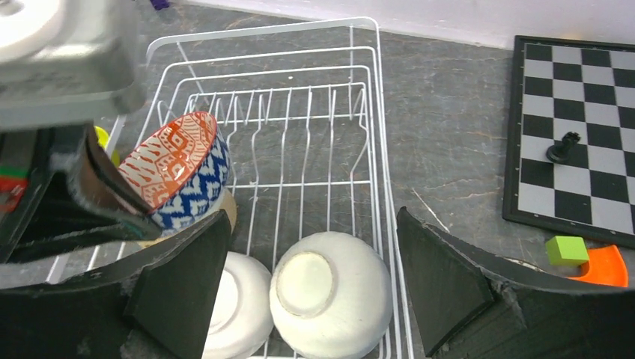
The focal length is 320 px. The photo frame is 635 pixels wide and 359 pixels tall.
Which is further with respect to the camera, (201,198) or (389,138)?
(389,138)

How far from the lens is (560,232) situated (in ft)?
1.112

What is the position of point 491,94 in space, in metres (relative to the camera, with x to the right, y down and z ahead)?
(0.254, -0.124, 0.465)

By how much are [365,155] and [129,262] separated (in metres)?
0.377

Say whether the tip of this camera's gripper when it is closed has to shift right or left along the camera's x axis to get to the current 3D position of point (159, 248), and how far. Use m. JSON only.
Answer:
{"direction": "left", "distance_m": 0.046}

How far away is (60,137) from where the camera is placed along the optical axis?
0.121m

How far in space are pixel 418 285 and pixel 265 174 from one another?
35.1cm

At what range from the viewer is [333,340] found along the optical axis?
0.255 m

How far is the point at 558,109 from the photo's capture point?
41.3 centimetres

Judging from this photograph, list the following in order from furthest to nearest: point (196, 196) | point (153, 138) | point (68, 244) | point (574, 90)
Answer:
point (574, 90), point (153, 138), point (196, 196), point (68, 244)

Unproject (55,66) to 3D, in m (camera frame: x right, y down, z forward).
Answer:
(-0.065, -0.029, 0.080)

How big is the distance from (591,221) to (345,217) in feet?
0.856

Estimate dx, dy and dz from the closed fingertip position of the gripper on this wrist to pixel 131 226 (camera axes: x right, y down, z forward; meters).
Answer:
(-0.110, 0.011, 0.045)

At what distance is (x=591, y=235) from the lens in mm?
331

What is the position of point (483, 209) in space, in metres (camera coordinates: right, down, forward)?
(0.198, 0.034, 0.380)

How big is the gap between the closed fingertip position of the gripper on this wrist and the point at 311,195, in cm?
26.9

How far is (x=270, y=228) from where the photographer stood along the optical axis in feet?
1.323

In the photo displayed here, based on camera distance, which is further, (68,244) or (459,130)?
(459,130)

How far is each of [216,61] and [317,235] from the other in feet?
1.354

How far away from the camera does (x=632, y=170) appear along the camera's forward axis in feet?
1.181

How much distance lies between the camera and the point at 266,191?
0.431 m

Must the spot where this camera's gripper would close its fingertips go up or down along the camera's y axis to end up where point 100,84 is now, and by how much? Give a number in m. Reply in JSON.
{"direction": "up", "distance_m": 0.043}

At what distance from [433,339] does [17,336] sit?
0.327 feet

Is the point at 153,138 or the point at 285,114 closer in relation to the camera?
the point at 153,138

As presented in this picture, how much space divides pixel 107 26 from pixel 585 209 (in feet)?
1.436

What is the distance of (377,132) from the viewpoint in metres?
0.458

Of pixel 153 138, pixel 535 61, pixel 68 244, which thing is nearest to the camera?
pixel 68 244
